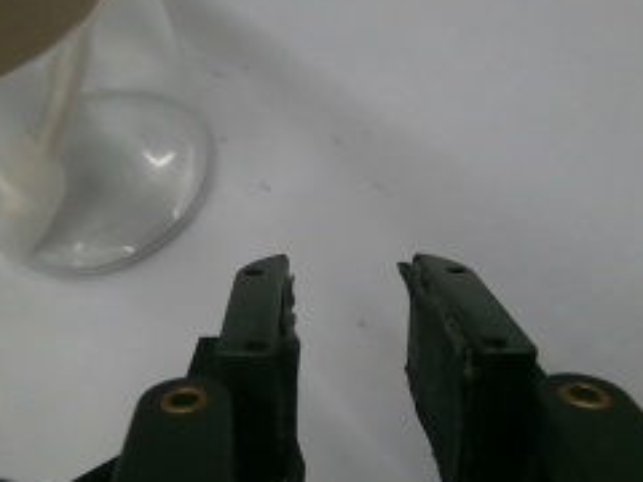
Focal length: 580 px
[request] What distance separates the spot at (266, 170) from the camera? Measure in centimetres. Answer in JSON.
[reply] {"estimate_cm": 18}
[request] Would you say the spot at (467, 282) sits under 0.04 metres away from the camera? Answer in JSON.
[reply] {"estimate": false}
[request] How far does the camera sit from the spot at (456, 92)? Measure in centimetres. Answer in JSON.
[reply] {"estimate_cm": 19}
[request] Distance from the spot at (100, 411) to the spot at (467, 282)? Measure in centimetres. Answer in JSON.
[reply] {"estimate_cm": 11}
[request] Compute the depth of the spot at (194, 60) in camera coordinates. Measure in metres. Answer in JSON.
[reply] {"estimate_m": 0.21}
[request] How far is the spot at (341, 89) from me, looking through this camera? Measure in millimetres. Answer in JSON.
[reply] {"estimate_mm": 197}
